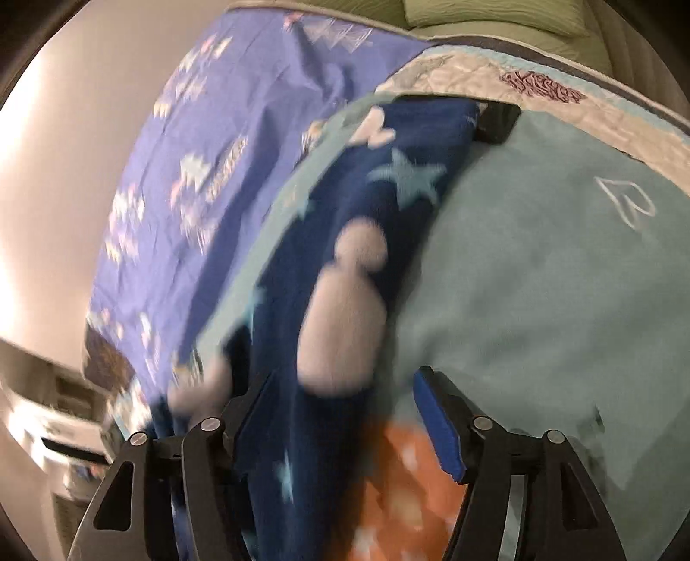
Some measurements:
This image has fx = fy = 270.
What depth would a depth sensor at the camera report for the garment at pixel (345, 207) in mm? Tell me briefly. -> Close to 152 mm.
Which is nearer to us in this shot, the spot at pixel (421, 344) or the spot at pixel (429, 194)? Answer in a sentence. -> The spot at pixel (421, 344) is closer to the camera.
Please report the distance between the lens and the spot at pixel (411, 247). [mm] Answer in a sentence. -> That's 131 mm.
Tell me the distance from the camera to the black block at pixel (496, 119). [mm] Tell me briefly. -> 154 mm, roughly.
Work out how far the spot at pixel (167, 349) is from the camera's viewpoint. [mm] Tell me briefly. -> 614 mm or so.
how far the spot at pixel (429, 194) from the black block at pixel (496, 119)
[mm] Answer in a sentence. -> That's roughly 117 mm.
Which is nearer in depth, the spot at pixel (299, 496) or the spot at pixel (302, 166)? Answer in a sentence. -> That's the spot at pixel (299, 496).
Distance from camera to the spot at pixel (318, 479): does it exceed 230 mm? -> no
